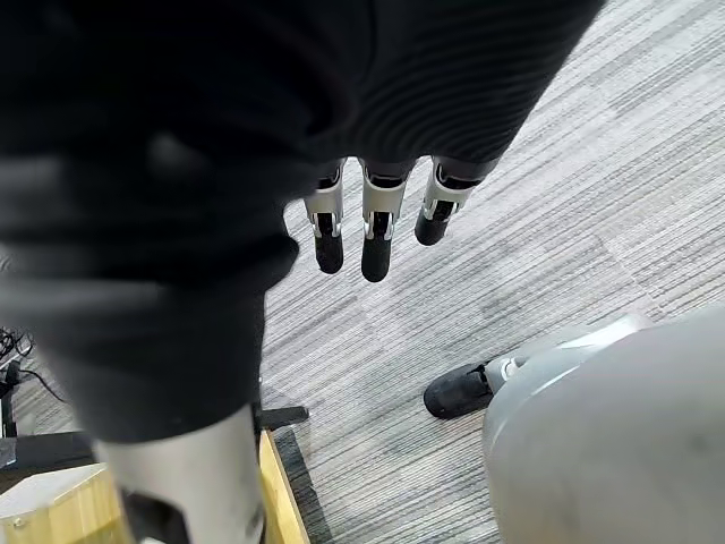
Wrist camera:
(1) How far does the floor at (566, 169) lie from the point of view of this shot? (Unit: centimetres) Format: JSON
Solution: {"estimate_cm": 54.2}
